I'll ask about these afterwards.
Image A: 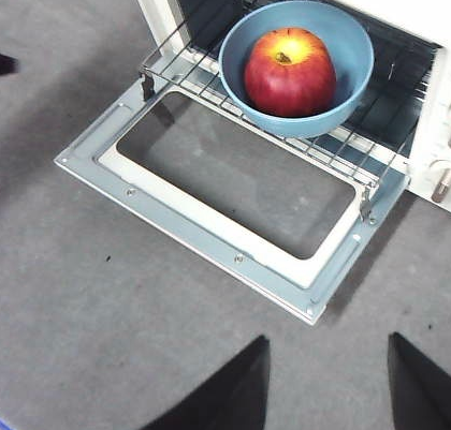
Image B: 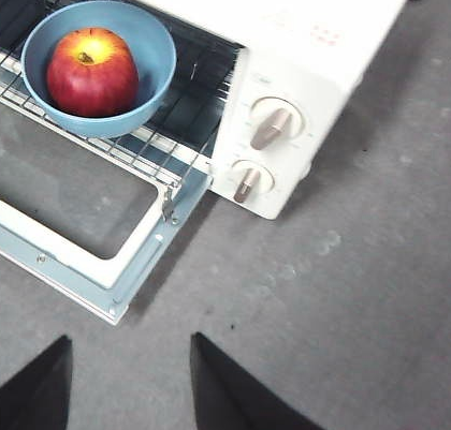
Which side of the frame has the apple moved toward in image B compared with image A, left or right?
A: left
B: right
A
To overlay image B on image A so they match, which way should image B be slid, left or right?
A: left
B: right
B
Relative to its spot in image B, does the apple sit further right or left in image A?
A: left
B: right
B
